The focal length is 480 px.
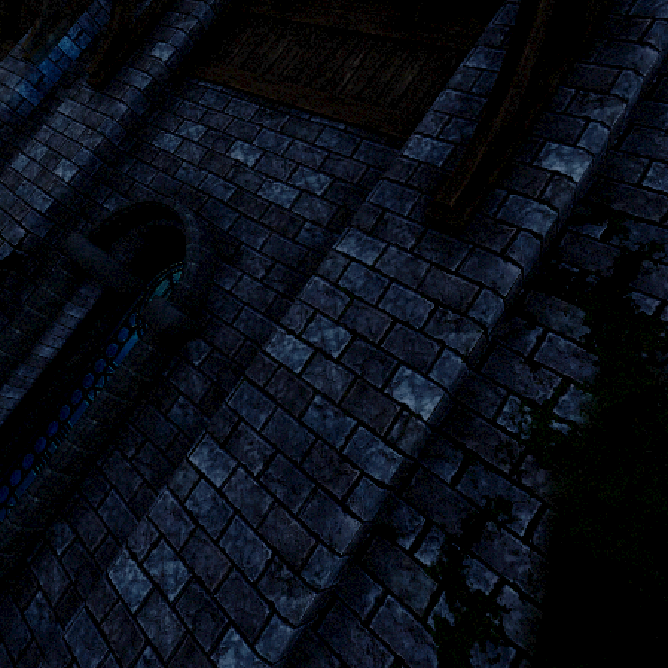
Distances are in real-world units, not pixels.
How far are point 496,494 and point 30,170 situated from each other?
4.85 meters

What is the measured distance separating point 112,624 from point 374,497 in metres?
1.55

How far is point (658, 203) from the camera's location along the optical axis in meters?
2.62

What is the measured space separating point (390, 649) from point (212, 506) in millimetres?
1085

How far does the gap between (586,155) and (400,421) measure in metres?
1.73

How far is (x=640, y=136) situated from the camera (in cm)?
277

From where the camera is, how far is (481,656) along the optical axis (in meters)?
2.28

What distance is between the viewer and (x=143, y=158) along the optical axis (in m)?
4.28

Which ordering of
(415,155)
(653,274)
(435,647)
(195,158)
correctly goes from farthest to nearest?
(195,158) > (415,155) > (653,274) > (435,647)

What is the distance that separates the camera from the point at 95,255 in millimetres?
3773

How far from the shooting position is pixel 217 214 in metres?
3.70

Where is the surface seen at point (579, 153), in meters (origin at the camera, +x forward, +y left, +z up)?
(2.55, -1.31, 0.97)

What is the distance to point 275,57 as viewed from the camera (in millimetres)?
4099

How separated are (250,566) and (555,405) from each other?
1704 mm

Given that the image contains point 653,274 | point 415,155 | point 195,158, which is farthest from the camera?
point 195,158

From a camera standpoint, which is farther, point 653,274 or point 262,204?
point 262,204

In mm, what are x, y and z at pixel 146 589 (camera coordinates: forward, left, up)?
(2585, 991, -1328)

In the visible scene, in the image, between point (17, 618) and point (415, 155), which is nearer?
point (415, 155)

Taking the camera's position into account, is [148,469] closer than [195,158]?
Yes

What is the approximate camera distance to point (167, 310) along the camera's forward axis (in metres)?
3.16

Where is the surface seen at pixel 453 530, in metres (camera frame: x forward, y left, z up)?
(2.47, -0.57, -0.94)

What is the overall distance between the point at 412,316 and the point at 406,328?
73 millimetres

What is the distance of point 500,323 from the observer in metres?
2.70
